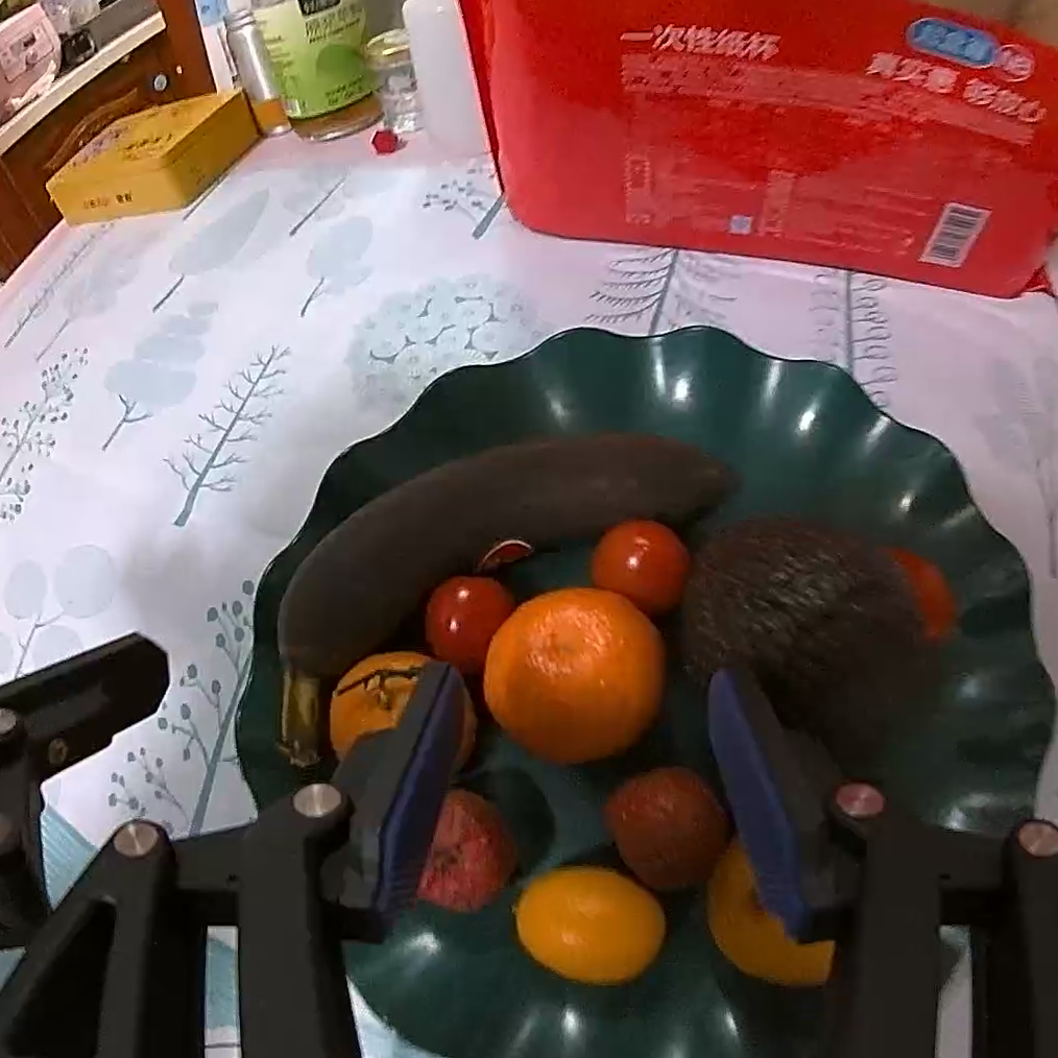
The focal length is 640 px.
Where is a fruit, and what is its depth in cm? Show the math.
Pixel: (574, 671)
Endpoints: (484, 675), (663, 675)
Span in pixels = 663 - 484 = 179 px
Actual span ≈ 4.4 cm
Depth = focal length * actual span / span in pixels = 640 * 4.4 / 179 = 15.7 cm
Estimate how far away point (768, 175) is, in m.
0.228
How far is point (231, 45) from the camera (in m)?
0.321
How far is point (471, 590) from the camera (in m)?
0.171
